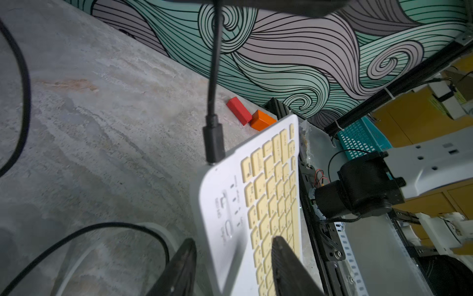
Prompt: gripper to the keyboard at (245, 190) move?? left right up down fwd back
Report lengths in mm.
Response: It's 7 millimetres to the right, 28 millimetres up and 11 millimetres forward.

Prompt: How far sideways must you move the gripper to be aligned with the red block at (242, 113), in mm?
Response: It's 20 millimetres to the right.

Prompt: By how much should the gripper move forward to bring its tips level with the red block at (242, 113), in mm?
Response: About 292 millimetres, forward only.

